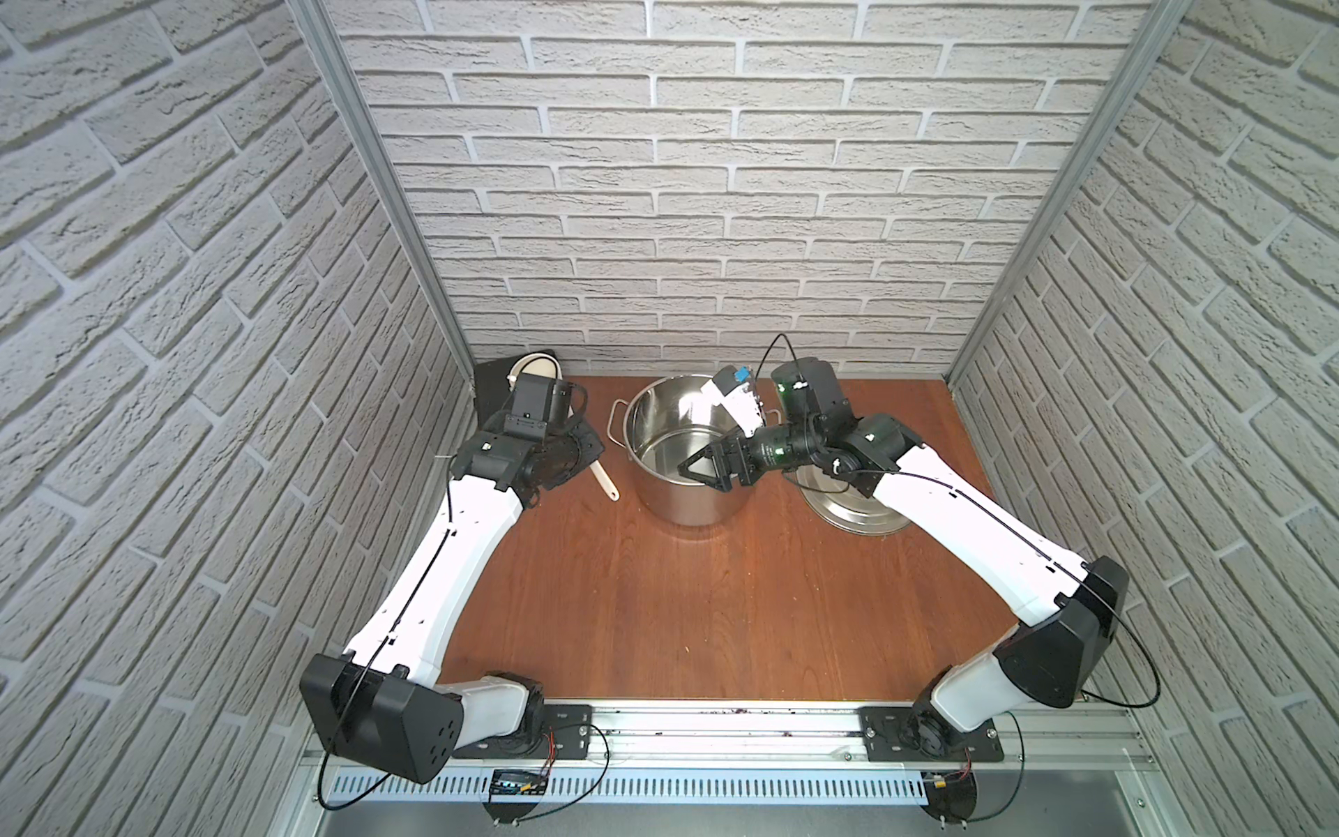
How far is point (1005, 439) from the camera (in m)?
1.076
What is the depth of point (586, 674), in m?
0.811
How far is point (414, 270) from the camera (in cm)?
101.0
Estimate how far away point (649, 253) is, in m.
1.016
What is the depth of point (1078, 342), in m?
0.877
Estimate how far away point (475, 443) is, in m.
0.521
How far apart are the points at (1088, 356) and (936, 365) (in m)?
0.402
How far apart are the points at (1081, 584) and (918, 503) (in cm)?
13.9
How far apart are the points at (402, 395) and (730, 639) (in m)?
0.757
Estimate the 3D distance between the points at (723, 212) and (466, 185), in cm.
47.1
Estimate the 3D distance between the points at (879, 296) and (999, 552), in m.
0.775
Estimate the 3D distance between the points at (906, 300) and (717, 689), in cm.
87.3
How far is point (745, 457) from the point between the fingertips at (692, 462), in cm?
10.6
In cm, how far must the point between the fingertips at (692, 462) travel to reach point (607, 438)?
24.7
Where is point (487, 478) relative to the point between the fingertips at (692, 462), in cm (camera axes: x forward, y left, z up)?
-20.6, 20.3, 0.1
